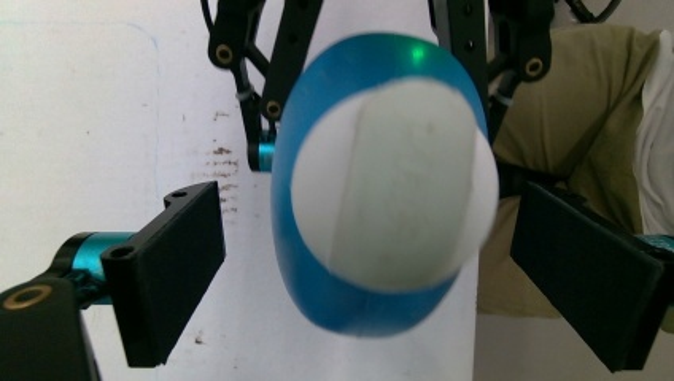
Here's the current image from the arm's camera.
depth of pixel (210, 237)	9.6 centimetres
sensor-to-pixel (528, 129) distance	44.1 centimetres
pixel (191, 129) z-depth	31.9 centimetres
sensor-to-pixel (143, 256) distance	6.6 centimetres
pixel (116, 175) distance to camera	32.3 centimetres
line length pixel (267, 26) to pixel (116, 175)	19.8 centimetres
